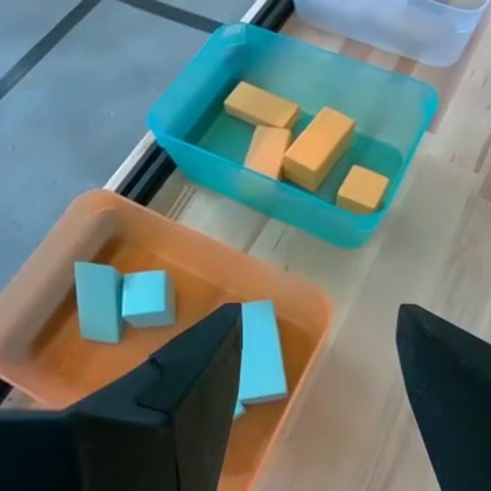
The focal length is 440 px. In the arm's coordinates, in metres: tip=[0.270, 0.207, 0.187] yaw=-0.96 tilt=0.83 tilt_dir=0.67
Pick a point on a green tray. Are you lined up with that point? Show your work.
Green tray: pixel (236, 141)
Where the gripper would land if lowered vertically: (322, 420)
Error right in the image ≈ -0.067 m
Error up in the image ≈ 0.227 m
Image right, in the arm's axes = (cos(yaw), sin(yaw)) = (cos(-0.96), sin(-0.96)) = (0.574, -0.819)
Image up, in the arm's axes = (-sin(yaw), cos(yaw)) = (0.819, 0.574)
Move = error right * image right + error up * image up = -0.067 * (0.574, -0.819) + 0.227 * (0.819, 0.574) = (0.147, 0.185) m
Goal = tip + move = (0.270, 0.207) + (0.147, 0.185) = (0.417, 0.392) m
Length of the move = sqrt(0.147^2 + 0.185^2) = 0.236 m
Lined up (within 0.02 m)? 0.236 >= 0.02, so no
